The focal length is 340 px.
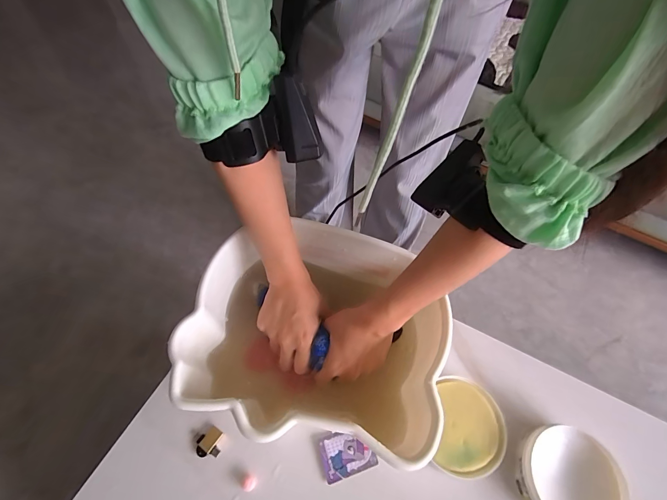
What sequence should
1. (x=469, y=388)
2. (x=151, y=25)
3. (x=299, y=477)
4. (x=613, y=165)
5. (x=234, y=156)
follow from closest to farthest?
(x=613, y=165)
(x=151, y=25)
(x=234, y=156)
(x=299, y=477)
(x=469, y=388)

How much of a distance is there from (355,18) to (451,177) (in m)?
0.242

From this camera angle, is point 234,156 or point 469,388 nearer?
point 234,156

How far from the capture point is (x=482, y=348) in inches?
17.86

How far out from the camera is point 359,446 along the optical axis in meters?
0.385

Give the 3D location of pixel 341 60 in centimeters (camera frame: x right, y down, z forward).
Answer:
(0.9, -23.5, 41.7)

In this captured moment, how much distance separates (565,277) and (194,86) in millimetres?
1173

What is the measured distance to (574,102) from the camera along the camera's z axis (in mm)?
181

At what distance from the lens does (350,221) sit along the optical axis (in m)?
0.863

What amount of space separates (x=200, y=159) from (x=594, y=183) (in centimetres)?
113.6

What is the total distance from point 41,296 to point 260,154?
0.975m

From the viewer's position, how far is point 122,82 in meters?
1.604

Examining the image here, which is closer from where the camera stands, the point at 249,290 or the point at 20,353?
the point at 249,290

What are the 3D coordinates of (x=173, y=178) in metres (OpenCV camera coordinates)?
(-0.530, -0.237, 1.113)

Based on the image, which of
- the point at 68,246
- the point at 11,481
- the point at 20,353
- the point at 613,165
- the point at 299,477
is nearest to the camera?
the point at 613,165

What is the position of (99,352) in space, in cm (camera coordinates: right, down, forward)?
(-55.8, 24.6, 80.3)

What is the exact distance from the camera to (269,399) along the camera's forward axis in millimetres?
382

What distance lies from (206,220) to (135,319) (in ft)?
1.058

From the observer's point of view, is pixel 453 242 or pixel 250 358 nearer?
pixel 453 242

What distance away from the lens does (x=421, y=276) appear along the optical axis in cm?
30.3

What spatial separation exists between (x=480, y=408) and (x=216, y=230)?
78.9 cm

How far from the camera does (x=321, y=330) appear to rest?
392mm

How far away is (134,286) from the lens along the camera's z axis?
2.974ft
